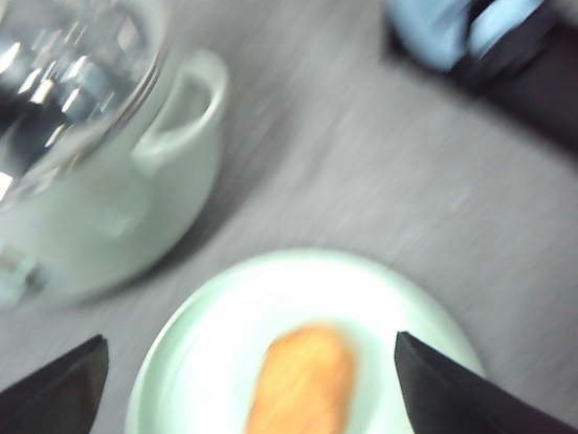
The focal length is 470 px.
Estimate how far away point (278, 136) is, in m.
0.398
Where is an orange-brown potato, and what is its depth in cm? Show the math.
Location: (297, 420)
Endpoints: (256, 391), (346, 414)
Size in the image = sqrt((346 - 256)**2 + (414 - 391)**2) = 93 px
True size ~ 4.7 cm
Depth = focal length * true size / size in the image = 470 * 4.7 / 93 = 23.8 cm
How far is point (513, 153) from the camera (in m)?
0.350
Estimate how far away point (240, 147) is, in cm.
40.1
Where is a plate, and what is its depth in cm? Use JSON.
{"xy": [191, 402], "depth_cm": 30.2}
